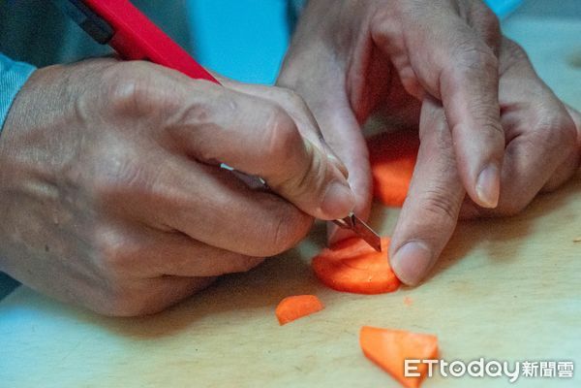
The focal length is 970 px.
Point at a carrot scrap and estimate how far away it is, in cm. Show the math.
Location: (355, 268)
Opposite edges: (312, 261), (394, 274)
Apparent size = sqrt((394 - 312)^2 + (274 - 261)^2) = 83 px
Real size ≈ 2.6 cm
Depth = focal length * real size / apparent size = 970 * 2.6 / 83 = 30.4 cm
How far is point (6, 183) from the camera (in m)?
0.305
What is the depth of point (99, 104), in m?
0.283
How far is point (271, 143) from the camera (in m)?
0.270
